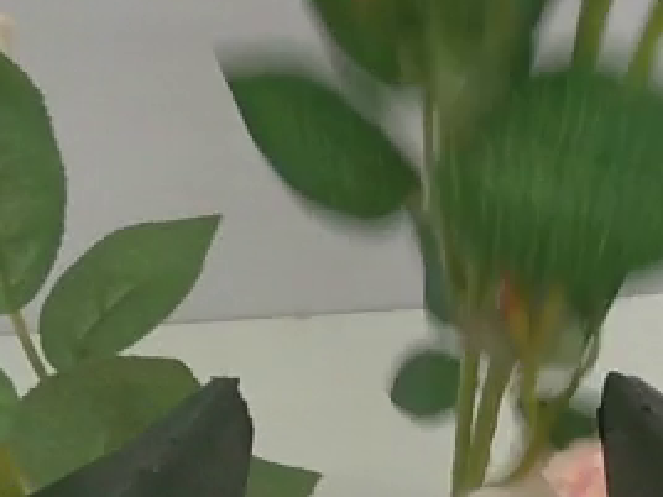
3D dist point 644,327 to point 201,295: 31.8 cm.
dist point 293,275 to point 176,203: 10.2 cm.
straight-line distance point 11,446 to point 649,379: 55.2 cm.
